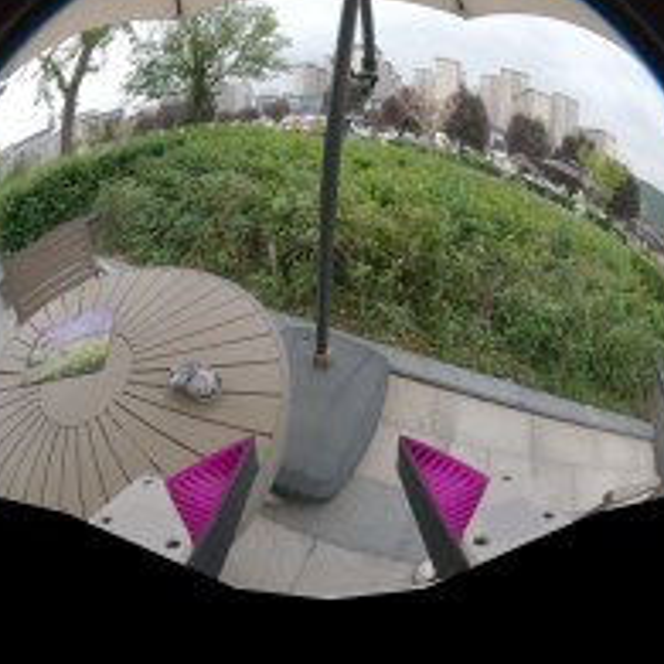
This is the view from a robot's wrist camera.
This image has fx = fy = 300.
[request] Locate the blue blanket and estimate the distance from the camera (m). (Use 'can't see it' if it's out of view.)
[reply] can't see it
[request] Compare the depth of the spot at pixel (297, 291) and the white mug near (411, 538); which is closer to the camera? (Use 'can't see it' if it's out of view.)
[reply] can't see it
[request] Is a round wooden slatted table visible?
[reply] Yes.
